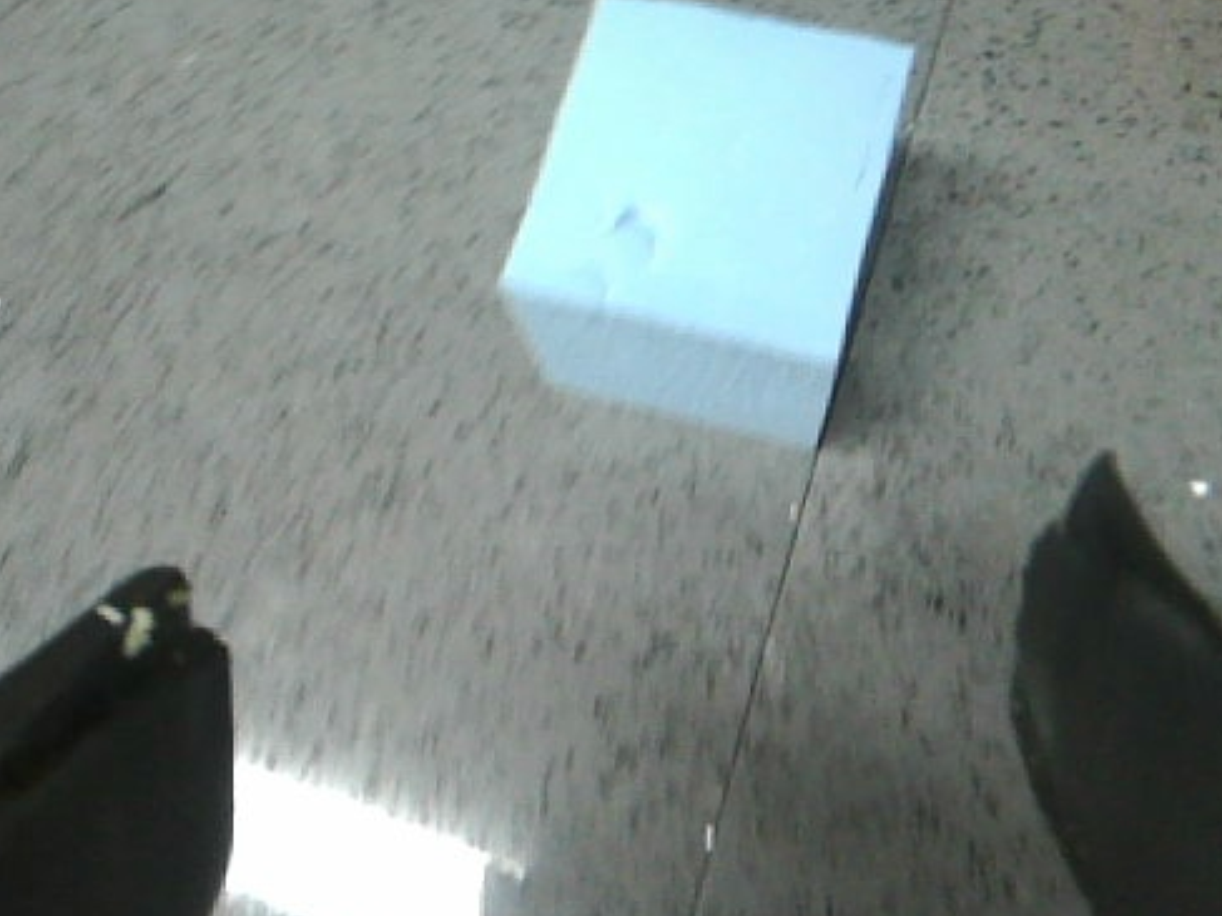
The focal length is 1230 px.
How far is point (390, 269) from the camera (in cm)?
28.0
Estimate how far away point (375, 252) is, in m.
0.282
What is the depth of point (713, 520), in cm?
25.4
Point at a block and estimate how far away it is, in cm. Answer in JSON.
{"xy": [681, 274], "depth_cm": 21.1}
